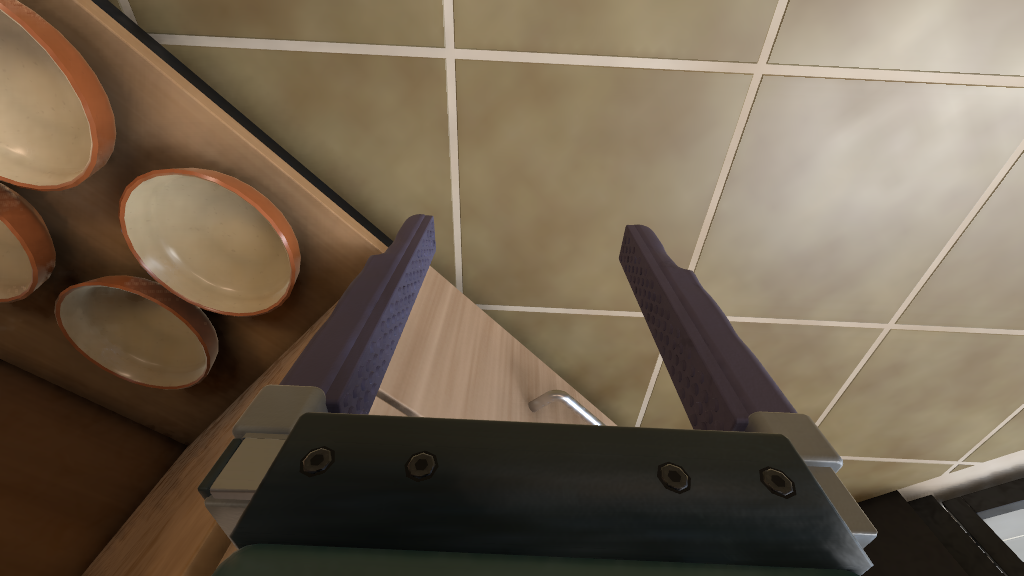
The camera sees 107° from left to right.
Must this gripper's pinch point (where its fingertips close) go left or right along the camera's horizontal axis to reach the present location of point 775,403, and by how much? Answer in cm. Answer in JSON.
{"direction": "right", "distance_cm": 4.9}

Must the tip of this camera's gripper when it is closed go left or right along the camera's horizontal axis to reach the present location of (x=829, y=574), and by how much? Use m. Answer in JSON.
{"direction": "right", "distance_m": 0.031}

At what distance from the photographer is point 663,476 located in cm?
5.6

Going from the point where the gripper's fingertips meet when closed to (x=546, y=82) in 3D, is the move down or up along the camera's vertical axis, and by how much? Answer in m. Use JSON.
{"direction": "up", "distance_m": 0.203}

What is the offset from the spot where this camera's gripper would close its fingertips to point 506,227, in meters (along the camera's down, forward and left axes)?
(-0.059, 0.346, 0.015)

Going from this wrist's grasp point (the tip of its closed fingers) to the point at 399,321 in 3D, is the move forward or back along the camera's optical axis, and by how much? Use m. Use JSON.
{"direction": "back", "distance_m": 0.048}

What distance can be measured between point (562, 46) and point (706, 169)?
223 mm

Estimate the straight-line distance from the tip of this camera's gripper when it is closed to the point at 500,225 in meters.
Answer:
0.351

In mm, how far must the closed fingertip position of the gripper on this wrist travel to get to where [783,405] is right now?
110

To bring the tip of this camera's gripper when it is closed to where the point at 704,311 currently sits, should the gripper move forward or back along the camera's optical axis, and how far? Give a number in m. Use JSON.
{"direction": "back", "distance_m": 0.058}

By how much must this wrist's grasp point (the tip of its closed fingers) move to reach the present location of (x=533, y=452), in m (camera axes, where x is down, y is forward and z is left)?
(0.047, -0.108, 0.004)

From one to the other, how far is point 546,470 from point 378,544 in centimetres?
2.4

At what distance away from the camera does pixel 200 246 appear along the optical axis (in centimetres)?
39.5

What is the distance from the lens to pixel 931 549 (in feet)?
2.428

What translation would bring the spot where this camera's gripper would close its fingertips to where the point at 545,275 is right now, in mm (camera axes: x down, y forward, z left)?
(4, 385, -41)

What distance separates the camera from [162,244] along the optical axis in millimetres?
375

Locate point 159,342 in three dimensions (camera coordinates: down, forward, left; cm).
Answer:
(6.7, 47.0, 43.3)

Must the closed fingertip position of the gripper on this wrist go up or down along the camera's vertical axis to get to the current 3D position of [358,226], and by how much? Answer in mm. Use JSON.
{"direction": "up", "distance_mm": 42}

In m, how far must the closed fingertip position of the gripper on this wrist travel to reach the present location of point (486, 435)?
0.116

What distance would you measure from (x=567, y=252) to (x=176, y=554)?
45.7 centimetres
